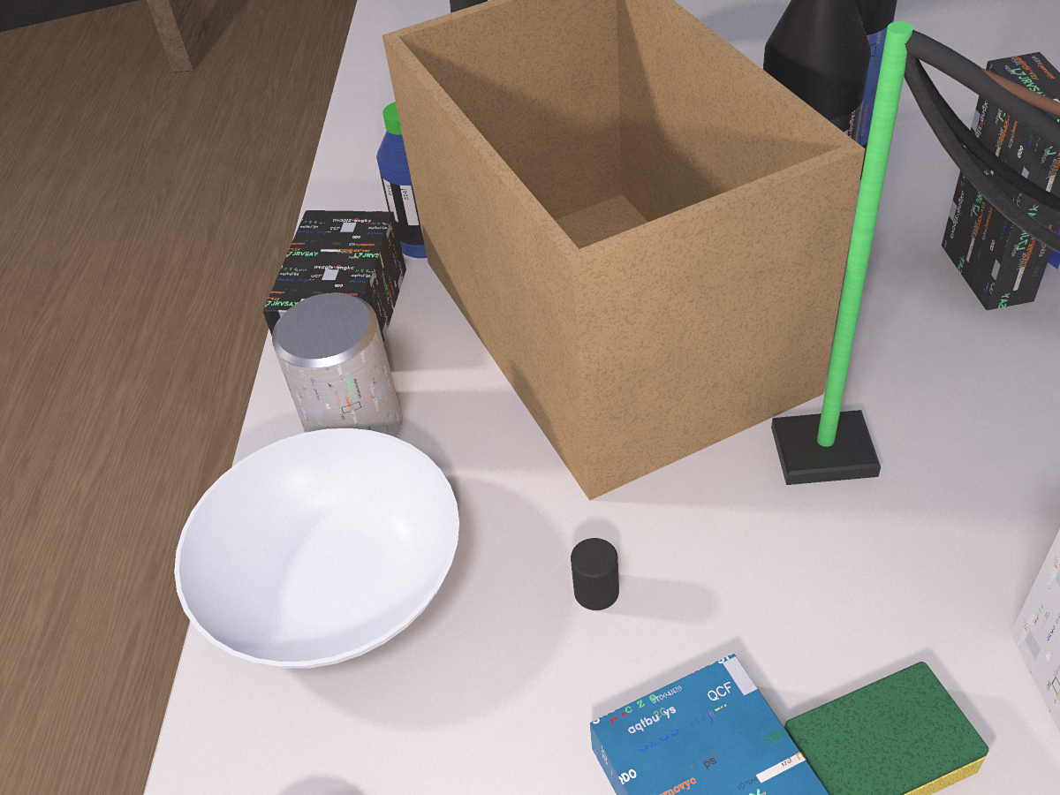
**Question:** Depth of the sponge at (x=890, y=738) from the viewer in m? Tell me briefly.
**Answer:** I'd estimate 0.605 m.

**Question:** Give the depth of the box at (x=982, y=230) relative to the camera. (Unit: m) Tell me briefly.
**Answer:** That's 0.842 m.

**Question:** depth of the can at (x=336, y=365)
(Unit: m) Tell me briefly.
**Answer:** Somewhere near 0.733 m.

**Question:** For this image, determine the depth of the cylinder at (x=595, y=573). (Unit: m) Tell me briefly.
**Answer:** 0.679 m or so.

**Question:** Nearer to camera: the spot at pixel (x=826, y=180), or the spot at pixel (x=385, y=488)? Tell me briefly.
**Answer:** The closer one is the spot at pixel (x=826, y=180).

